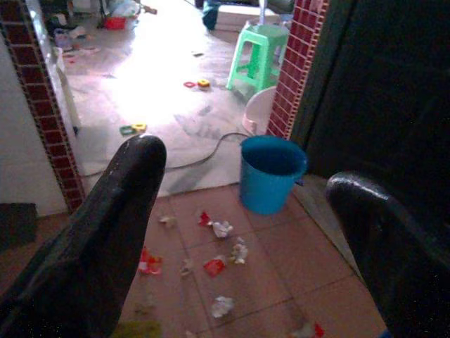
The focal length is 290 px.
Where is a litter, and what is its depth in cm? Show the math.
Pixel: (222, 305)
Edges: (211, 307), (233, 307)
Size in the image = 233 - 211 = 22 px
Real size ~ 6.6 cm
Distance from the camera = focal length * real size / size in the image = 290 * 6.6 / 22 = 87.0 cm
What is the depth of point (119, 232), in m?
0.067
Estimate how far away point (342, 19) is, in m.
1.025
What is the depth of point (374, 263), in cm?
7.7
